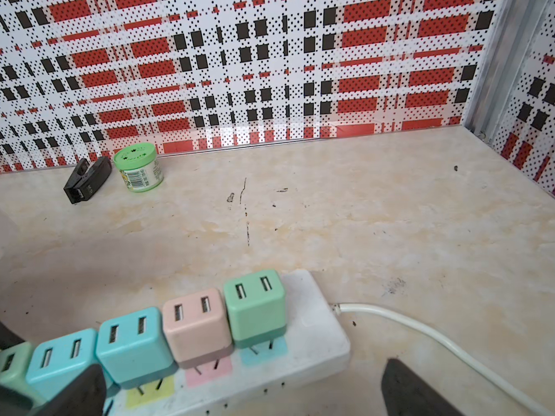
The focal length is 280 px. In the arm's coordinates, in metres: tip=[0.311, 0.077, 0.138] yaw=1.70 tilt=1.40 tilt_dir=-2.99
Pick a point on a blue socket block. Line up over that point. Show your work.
Blue socket block: at (133, 354)
Spot straight below the gripper: below the image
Error right in the image ≈ -0.073 m
Error up in the image ≈ 0.049 m
Image right, in the arm's axes = (cos(yaw), sin(yaw)) = (cos(1.70), sin(1.70)) = (-0.129, 0.992)
Image up, in the arm's axes = (-sin(yaw), cos(yaw)) = (-0.992, -0.129)
Move = error right * image right + error up * image up = -0.073 * (-0.129, 0.992) + 0.049 * (-0.992, -0.129) = (-0.039, -0.079) m
New position = tip + move = (0.311, 0.077) + (-0.039, -0.079) = (0.272, -0.002) m
Length of the move = sqrt((-0.039)^2 + (-0.079)^2) = 0.088 m
Already lined up (within 0.02 m)? 0.088 >= 0.02, so no
